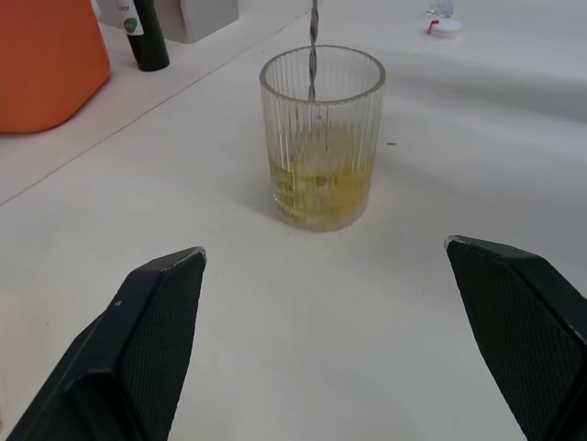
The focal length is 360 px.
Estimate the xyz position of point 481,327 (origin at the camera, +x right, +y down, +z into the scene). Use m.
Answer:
(0.045, 0.025, 0.086)

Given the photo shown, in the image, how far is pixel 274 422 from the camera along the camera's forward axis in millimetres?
161

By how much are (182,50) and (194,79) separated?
3.25 inches

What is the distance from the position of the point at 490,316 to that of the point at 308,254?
0.150 metres

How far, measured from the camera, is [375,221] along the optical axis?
243 millimetres

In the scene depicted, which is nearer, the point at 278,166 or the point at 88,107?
the point at 278,166

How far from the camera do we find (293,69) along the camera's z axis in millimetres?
216

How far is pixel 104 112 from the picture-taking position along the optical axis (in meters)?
0.361

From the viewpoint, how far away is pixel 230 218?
0.253 metres

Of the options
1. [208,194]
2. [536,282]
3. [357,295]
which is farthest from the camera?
[208,194]

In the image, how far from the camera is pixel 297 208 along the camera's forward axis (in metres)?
0.232

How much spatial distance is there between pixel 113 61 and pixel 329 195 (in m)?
0.366

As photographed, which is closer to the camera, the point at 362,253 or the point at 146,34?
the point at 362,253

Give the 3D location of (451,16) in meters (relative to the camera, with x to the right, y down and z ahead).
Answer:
(0.210, -0.269, 0.470)

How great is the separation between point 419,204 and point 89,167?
0.265 metres

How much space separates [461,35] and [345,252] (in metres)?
0.361

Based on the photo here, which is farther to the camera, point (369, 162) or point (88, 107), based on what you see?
point (88, 107)

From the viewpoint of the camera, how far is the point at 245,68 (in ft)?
1.333

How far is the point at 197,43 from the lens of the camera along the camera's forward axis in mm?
457

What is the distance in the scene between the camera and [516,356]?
7.2cm

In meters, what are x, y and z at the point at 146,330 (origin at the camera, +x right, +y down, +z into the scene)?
(-0.026, 0.019, 0.064)

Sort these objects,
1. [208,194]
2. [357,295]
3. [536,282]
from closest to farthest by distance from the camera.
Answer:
[536,282] → [357,295] → [208,194]

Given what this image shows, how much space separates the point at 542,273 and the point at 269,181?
22.0 centimetres
